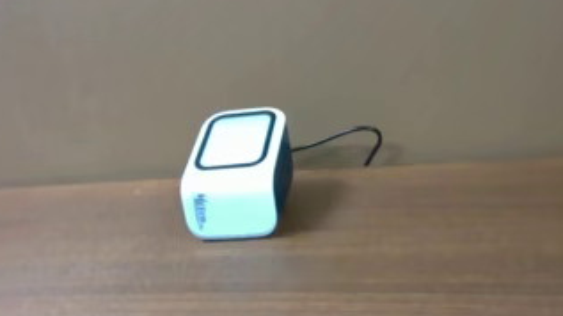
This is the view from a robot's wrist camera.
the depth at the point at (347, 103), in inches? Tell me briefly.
24.9 in.

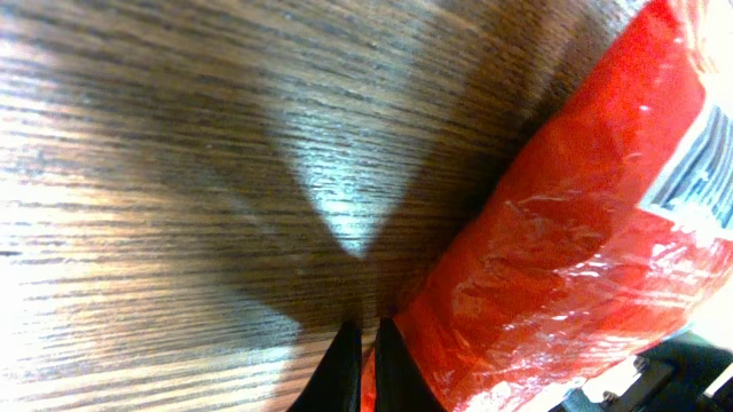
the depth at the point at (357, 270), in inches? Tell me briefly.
3.2 in.

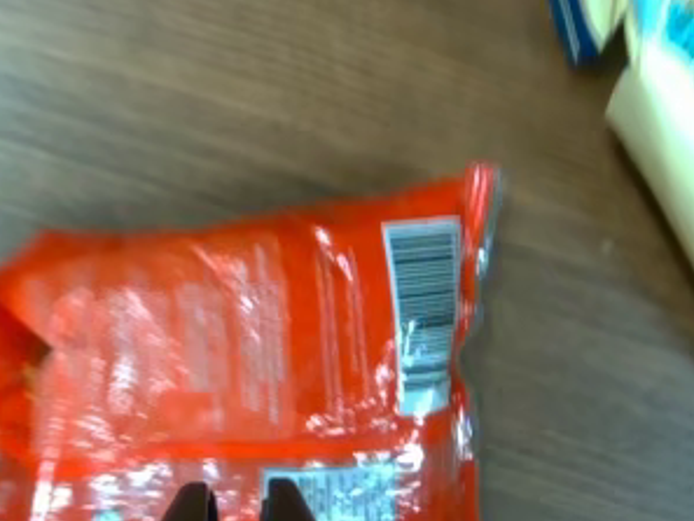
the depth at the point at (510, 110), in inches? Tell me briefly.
8.3 in.

